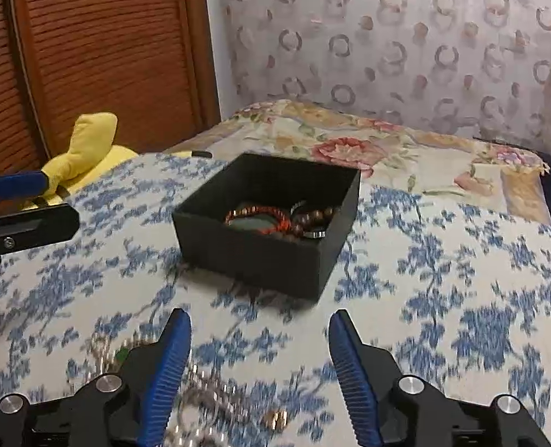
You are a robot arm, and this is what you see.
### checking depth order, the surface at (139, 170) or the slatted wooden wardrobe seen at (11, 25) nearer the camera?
The surface at (139, 170) is nearer the lens.

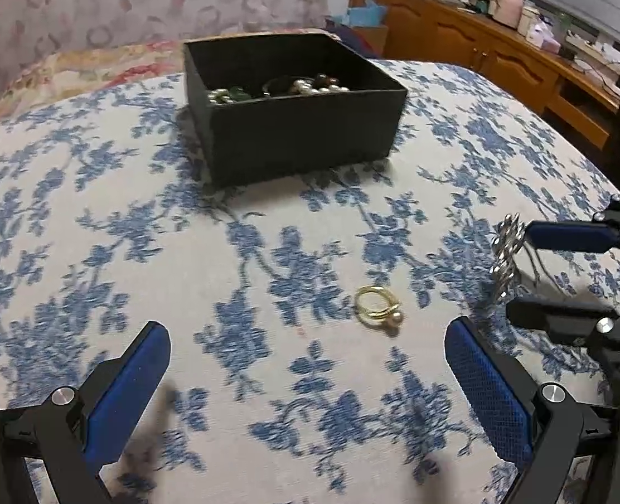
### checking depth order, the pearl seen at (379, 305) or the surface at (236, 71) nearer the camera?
The pearl seen at (379, 305) is nearer the lens.

